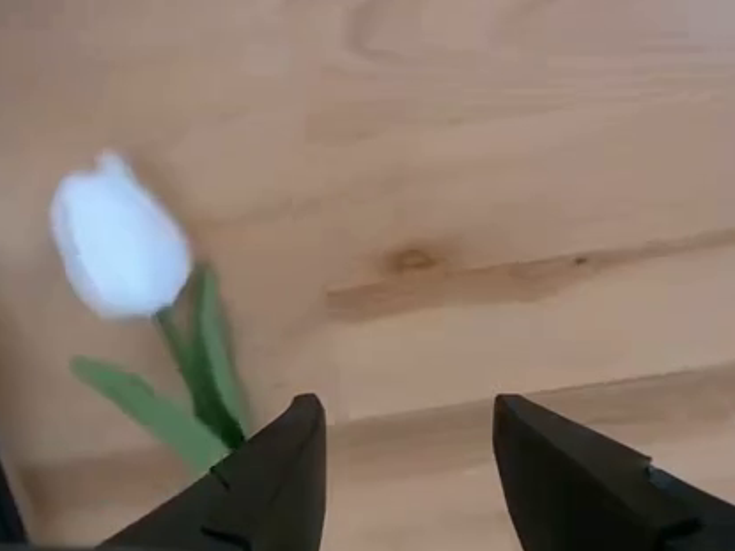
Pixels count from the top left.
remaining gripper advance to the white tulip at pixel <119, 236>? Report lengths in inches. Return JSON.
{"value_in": 2.7}
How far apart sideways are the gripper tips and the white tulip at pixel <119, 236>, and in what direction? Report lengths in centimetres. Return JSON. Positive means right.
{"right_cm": -7.9}
